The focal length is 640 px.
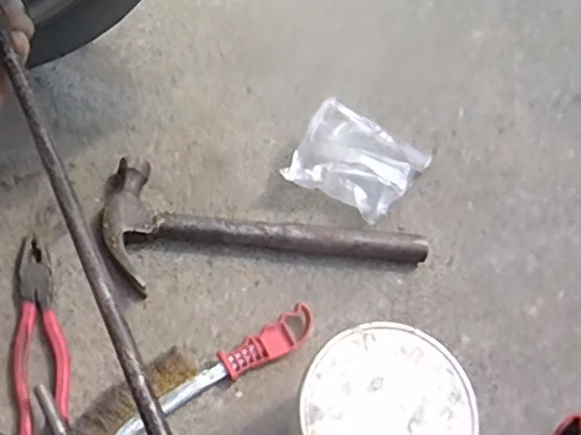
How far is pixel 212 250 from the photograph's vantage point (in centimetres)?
64.1

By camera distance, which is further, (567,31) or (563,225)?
(567,31)

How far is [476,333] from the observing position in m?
0.625

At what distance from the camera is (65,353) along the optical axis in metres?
0.563

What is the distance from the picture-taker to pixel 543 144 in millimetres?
742

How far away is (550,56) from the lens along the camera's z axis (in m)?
0.800

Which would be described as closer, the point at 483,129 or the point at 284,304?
the point at 284,304

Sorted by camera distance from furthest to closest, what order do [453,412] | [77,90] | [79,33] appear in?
[77,90] > [79,33] > [453,412]

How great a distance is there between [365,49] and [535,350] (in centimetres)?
38.6

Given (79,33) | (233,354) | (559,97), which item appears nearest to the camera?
(233,354)

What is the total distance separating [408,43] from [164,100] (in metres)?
0.306

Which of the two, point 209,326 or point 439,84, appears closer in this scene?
point 209,326

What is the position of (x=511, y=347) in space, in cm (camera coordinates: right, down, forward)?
(20.6, 12.1, 62.3)

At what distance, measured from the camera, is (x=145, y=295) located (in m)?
0.609

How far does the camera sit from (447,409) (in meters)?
0.458

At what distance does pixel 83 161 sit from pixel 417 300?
1.216 ft

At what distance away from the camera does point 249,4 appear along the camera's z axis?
0.797 metres

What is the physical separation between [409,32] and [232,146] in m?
0.277

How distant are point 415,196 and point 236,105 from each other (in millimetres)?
222

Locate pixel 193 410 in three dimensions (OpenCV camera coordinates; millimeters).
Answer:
(-85, 167, 564)

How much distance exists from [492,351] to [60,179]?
1.488ft

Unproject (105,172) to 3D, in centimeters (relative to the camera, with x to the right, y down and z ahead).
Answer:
(-19.5, -4.7, 66.8)

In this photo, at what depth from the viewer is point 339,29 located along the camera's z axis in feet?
2.594
